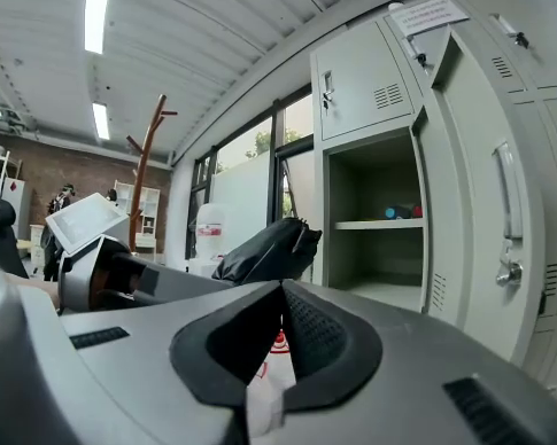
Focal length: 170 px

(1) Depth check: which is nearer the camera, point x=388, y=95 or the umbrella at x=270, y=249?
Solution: umbrella at x=270, y=249
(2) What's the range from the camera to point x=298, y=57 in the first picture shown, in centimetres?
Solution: 114
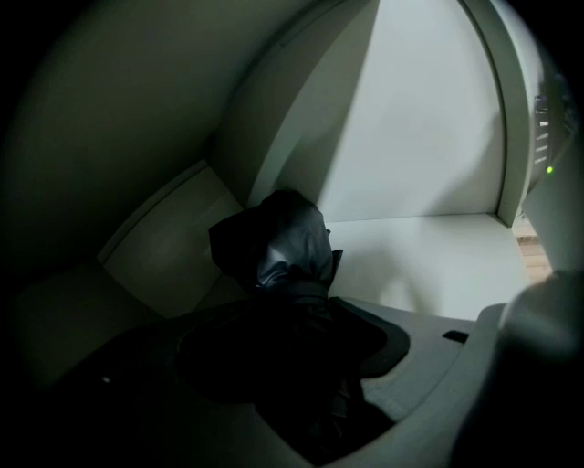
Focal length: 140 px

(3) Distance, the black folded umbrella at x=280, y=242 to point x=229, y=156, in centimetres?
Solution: 19
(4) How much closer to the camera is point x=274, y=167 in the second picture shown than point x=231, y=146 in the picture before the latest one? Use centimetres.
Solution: 239
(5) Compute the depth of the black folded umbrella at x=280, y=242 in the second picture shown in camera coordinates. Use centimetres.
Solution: 11
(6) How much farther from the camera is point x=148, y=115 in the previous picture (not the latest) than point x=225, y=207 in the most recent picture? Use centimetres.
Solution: 189
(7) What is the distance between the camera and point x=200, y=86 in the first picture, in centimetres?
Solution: 173
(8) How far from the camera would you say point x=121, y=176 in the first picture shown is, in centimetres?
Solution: 318
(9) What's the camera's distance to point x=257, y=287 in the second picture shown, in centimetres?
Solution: 10
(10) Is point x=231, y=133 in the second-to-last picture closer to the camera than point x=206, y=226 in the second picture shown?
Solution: No
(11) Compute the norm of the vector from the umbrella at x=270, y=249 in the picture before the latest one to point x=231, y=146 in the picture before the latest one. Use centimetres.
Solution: 279
